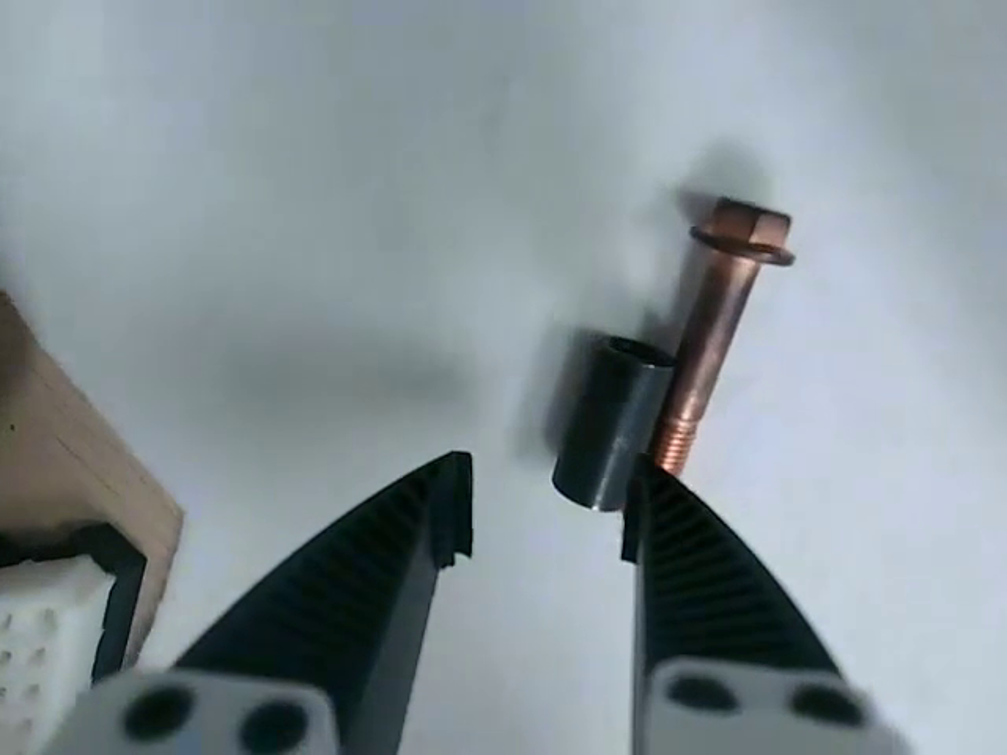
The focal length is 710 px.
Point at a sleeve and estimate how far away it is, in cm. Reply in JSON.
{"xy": [614, 422], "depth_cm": 14.2}
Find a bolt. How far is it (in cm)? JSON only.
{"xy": [716, 323], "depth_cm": 14.2}
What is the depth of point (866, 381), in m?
0.154
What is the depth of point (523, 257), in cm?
14.7
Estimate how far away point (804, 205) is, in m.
0.144
